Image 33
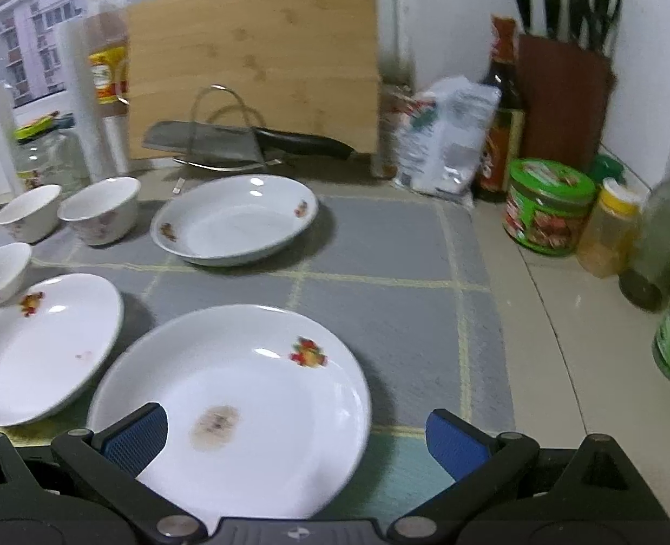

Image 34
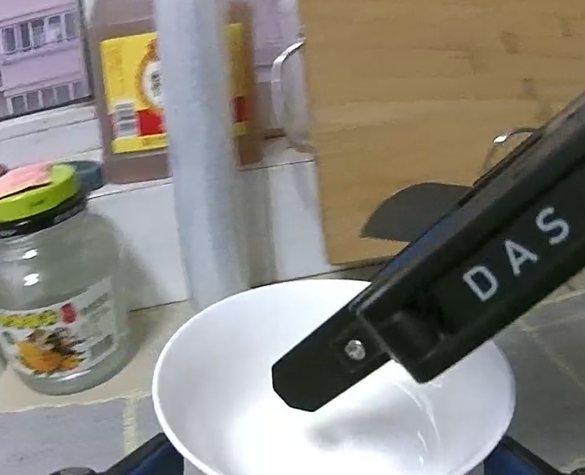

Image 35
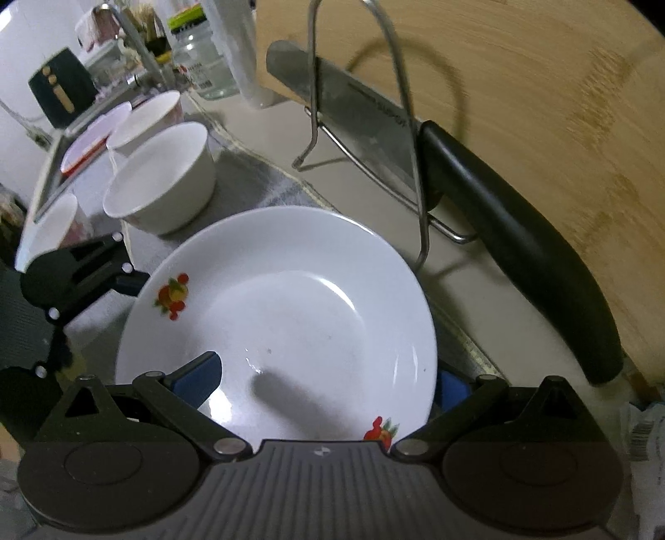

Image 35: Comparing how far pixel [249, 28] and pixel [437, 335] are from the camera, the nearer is pixel [437, 335].
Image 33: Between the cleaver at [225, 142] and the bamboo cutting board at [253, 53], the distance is 0.126 m.
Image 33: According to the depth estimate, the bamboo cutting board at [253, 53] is 0.463 m from the camera.
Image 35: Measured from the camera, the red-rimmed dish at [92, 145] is 0.424 m away.
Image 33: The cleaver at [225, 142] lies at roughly 0.496 m from the camera.
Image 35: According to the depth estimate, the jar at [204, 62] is 0.312 m from the camera.
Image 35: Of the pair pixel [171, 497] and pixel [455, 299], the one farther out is pixel [455, 299].
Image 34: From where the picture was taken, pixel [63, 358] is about 0.342 m away.
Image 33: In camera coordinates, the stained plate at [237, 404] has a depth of 0.259 m.
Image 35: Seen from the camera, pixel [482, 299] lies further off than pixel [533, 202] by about 0.060 m.
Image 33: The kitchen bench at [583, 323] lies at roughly 0.328 m from the camera.
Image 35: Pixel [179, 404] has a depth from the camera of 0.072 m.
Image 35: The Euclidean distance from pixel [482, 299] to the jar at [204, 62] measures 0.422 m.
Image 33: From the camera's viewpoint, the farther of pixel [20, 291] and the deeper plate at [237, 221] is the deeper plate at [237, 221].
